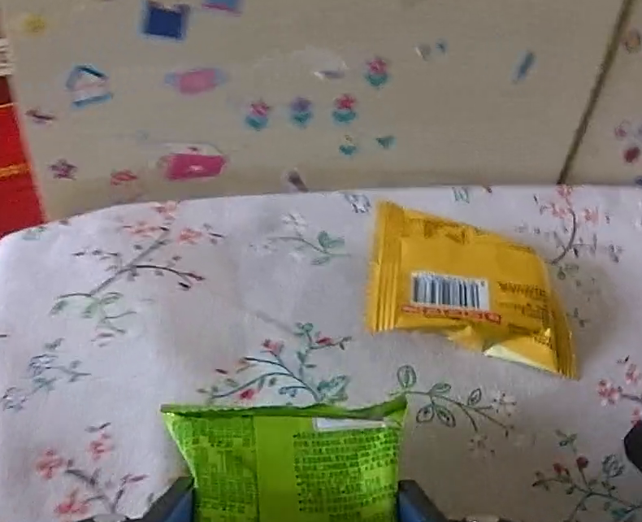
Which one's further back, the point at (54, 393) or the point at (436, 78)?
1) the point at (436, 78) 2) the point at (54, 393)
1) the point at (436, 78)
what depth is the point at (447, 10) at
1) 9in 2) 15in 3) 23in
1) 9in
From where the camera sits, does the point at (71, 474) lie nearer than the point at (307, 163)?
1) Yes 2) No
1) Yes
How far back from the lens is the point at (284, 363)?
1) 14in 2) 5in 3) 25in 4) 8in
4) 8in
